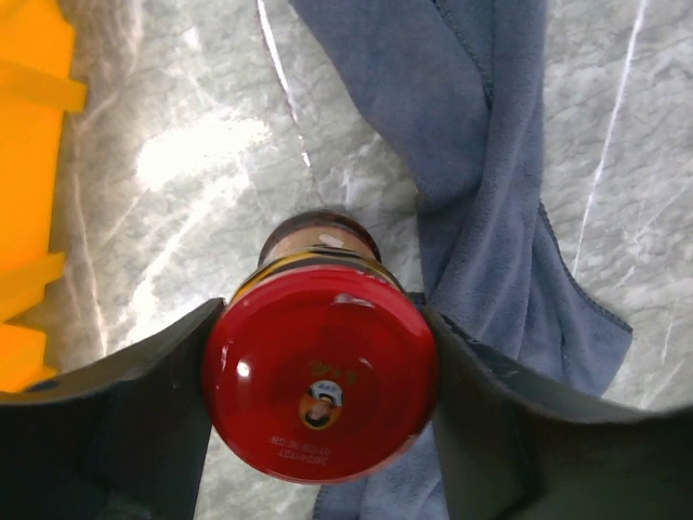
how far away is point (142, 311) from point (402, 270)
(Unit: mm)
That's roughly 153 millimetres.

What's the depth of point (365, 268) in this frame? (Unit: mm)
Its depth is about 119 millimetres.

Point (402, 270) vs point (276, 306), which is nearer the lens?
Point (276, 306), it seems.

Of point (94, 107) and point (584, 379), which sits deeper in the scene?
Point (584, 379) is the farther one.

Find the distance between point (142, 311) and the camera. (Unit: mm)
245 millimetres from the camera.

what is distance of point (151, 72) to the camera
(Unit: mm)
That's 213 millimetres.

